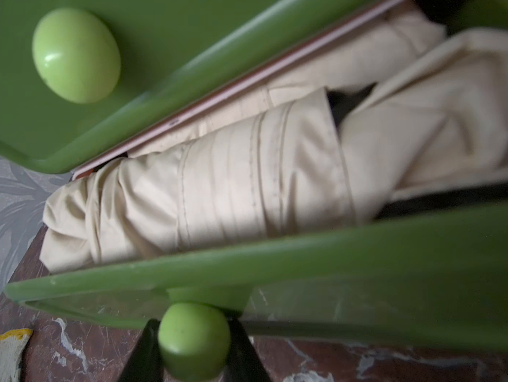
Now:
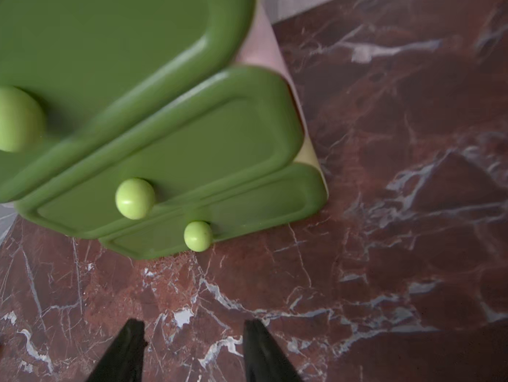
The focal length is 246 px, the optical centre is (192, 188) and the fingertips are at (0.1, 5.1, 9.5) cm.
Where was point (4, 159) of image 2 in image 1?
[61, 120]
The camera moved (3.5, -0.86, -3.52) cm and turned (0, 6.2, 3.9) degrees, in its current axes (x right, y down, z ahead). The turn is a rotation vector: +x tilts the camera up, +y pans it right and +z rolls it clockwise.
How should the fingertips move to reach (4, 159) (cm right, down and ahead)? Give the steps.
Match in image 1: (61, 120)
Lens distortion: small
Corrected for the turn = (61, 120) rotated by (0, -6.2, -3.9) degrees = (20, 126)
Parallax in y = 126 - 159 = -33 px
Pixels from centre = 126 - 188 = -62 px
Depth = (focal length · move down - pixels from centre · move ahead) / parallax = (246 · (-0.86) - (-62) · (-3.52)) / (-33) = (-211.56 - 218.24) / (-33) = -429.8 / (-33) = 13.0 cm
Right of the camera = (x - centre x) · depth / focal length = (4 - 192) · 13.0 / 246 = -9.9 cm
Down from the camera = (y - centre y) · depth / focal length = (159 - 188) · 13.0 / 246 = -1.5 cm
Offset = (right, down, depth) - fingertips = (-9.9, -1.5, 13.0) - (0.1, 5.1, 9.5) = (-10.0, -6.6, 3.5) cm
Would the fingertips close on that exact spot? no
